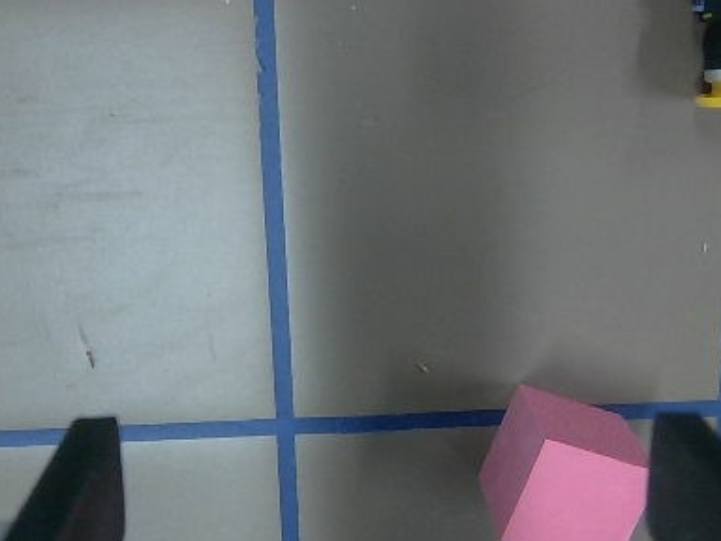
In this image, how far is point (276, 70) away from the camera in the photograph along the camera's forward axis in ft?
1.365

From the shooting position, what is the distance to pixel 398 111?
425 mm

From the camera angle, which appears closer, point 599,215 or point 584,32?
point 584,32

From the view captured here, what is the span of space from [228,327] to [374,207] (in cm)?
9.9

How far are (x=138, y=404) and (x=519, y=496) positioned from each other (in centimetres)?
20.0

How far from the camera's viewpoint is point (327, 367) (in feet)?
1.525

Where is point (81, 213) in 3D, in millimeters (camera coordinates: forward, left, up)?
(433, 140, 29)

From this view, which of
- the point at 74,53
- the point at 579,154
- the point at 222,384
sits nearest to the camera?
the point at 74,53

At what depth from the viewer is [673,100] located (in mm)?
431

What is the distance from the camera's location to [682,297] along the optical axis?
462mm

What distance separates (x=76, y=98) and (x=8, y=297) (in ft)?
0.362

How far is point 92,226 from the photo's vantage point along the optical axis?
17.16 inches

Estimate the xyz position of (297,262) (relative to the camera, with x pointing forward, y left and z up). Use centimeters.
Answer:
(44.6, 3.2, 0.4)

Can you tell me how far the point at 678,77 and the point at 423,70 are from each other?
12.4 cm

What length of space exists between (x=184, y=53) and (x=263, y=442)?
0.209 metres

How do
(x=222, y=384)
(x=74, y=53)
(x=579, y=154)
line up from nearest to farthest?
(x=74, y=53), (x=579, y=154), (x=222, y=384)

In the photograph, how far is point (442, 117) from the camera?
42.7 cm

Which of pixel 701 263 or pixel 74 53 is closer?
pixel 74 53

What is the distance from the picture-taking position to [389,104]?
424 millimetres

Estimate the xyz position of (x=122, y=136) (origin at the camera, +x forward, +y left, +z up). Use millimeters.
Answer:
(423, 116, 66)

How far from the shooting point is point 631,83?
427 mm

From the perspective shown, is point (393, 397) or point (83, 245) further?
point (393, 397)

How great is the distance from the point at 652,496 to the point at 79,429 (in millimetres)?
93
